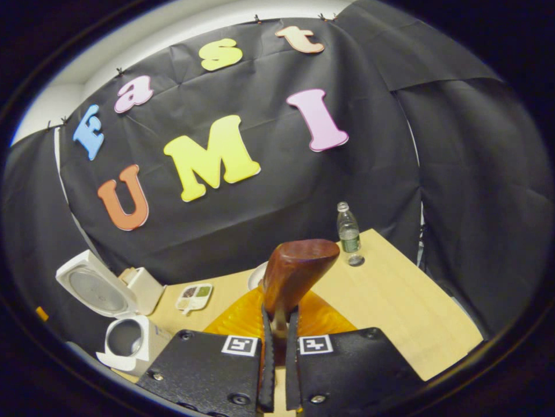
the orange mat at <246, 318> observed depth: 9.0 centimeters
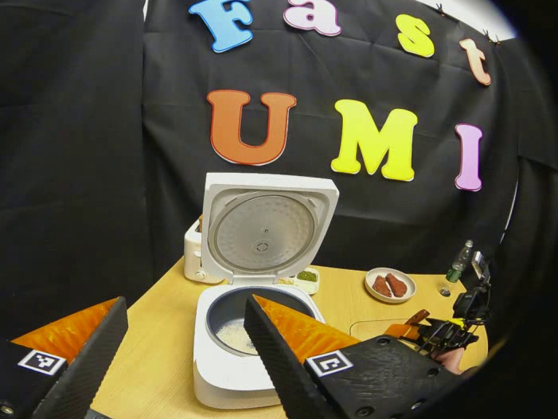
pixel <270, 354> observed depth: 10.5 centimeters
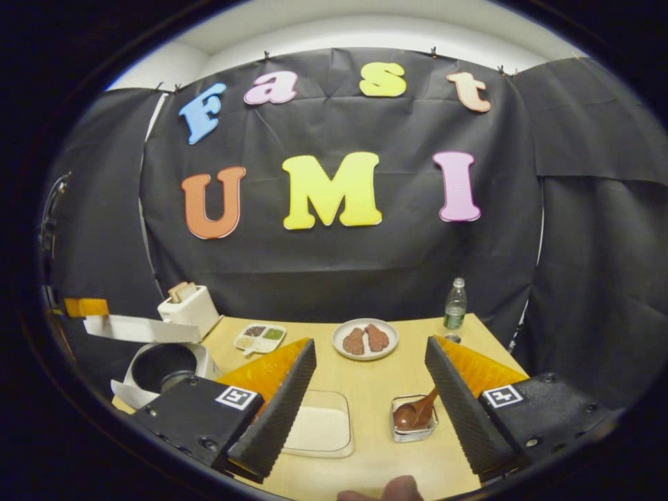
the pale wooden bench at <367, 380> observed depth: 46.0 centimeters
